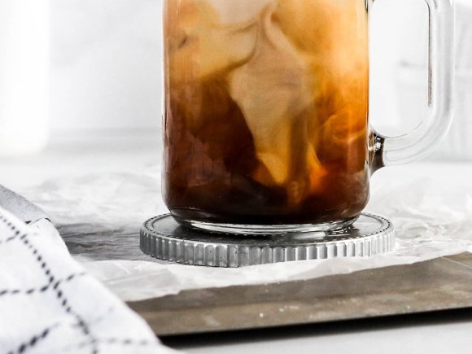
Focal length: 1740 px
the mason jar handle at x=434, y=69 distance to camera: 69.6 cm.
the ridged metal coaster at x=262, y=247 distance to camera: 63.3 cm.
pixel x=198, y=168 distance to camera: 65.1 cm.
